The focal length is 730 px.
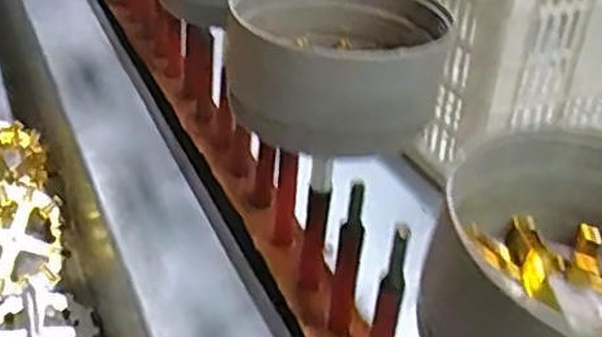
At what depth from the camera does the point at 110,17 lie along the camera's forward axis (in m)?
0.970

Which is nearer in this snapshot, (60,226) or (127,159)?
(127,159)

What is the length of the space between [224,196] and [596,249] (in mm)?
371

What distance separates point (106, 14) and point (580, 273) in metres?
0.804

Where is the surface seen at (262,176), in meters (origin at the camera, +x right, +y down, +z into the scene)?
(-0.034, 0.007, 0.637)

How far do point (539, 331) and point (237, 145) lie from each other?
1.652 feet

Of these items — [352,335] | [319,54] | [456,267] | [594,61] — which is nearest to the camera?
[456,267]

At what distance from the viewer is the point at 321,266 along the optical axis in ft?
1.858

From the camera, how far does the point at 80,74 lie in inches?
33.91

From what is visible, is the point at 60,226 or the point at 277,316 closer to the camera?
the point at 277,316

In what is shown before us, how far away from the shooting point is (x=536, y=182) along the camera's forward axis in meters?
0.350

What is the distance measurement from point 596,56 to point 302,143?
416 mm

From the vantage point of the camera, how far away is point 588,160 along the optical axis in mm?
333

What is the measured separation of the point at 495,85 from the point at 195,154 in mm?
294

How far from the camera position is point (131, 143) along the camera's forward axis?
2.434 feet

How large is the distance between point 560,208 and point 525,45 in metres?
0.306

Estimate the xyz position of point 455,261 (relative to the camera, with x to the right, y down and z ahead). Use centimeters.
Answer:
(5.6, 3.3, 26.6)

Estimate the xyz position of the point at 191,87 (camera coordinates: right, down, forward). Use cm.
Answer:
(-11.6, -8.6, 76.4)

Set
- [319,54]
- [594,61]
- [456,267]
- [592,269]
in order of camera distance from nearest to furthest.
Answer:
1. [456,267]
2. [592,269]
3. [319,54]
4. [594,61]

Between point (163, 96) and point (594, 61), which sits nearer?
point (594, 61)

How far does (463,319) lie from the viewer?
268 millimetres

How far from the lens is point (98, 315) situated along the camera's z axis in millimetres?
759

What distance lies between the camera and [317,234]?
0.563 m
